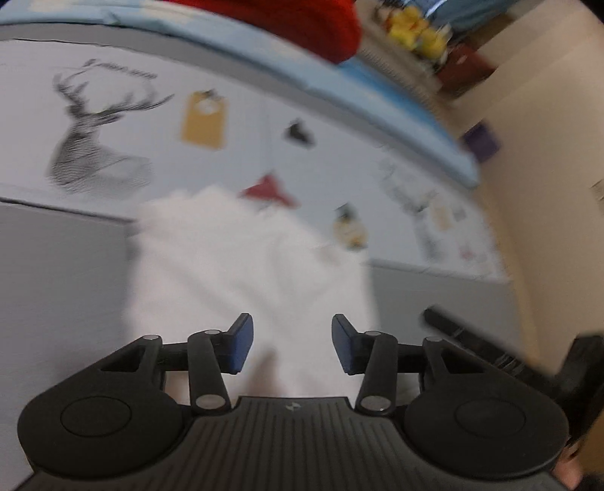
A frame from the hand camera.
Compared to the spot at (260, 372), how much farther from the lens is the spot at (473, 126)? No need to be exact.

102 cm

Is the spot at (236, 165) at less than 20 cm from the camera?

no

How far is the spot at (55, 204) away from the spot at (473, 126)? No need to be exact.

179 cm

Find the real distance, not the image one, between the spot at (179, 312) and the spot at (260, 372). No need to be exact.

9 cm

